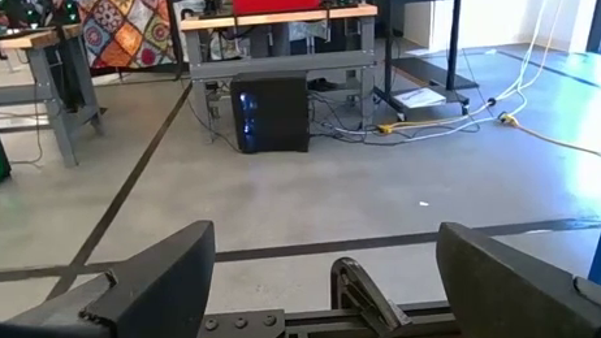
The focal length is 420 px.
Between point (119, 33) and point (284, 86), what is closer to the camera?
point (284, 86)

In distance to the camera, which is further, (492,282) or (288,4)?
(288,4)

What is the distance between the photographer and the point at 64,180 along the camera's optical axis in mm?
2446

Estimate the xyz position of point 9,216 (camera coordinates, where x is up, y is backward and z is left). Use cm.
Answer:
(-24.2, -208.4, 148.6)

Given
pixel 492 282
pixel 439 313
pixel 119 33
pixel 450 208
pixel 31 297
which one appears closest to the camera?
pixel 492 282

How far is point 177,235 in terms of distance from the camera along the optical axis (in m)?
0.092

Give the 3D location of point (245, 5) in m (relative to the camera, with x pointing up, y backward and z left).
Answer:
(0.986, -2.527, 0.337)

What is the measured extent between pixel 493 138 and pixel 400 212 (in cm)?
114.5

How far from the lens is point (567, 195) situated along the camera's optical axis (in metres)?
2.069

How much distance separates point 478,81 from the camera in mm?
3806

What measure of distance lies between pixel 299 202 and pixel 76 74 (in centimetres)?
192.0

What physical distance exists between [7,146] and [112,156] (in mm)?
874

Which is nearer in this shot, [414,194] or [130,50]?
[414,194]

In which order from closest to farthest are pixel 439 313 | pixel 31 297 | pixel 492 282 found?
pixel 492 282
pixel 439 313
pixel 31 297

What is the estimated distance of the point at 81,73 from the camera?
2910mm

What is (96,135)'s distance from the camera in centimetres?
314.4

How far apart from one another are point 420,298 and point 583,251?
724 mm

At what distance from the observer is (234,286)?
1590 mm

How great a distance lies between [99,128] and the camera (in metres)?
3.135

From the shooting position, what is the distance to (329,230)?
190.4 cm

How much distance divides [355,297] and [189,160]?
2502 mm

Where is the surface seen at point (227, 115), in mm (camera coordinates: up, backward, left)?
(400, -3107, 548)

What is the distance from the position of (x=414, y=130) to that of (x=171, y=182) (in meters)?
1.657
